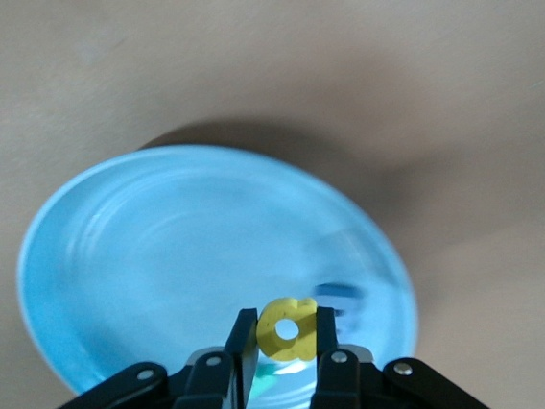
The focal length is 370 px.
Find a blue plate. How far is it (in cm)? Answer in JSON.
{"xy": [144, 256], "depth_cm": 19.7}
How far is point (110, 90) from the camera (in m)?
0.167
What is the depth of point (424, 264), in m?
0.195
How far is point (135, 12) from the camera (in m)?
0.153
